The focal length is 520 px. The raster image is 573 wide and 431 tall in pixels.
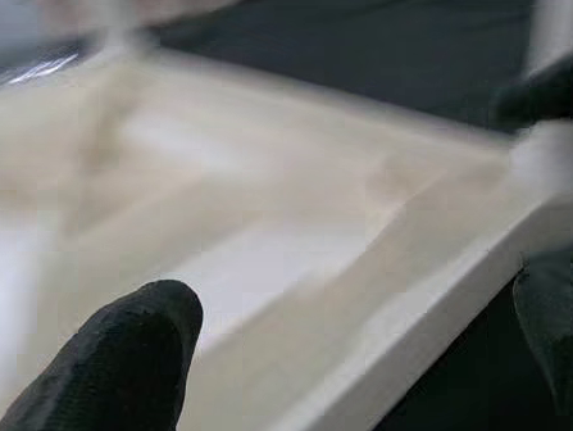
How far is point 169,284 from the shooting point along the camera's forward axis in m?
0.102

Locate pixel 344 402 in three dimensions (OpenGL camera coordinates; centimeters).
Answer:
(2.1, -6.6, -18.6)

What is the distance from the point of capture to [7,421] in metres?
0.067

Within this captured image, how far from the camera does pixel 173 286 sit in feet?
0.332

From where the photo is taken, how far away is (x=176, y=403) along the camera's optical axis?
0.091 meters

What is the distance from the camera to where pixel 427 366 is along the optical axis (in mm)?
217

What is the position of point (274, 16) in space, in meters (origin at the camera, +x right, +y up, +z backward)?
(-0.015, 0.308, -0.835)

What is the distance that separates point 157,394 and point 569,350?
64 mm

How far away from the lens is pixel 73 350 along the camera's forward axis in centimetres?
7.5

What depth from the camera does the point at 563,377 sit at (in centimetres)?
7.9

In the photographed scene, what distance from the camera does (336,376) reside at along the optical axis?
190 millimetres

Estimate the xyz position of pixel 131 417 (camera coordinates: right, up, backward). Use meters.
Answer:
(-0.021, -0.027, -0.073)

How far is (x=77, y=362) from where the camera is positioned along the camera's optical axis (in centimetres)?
7.2
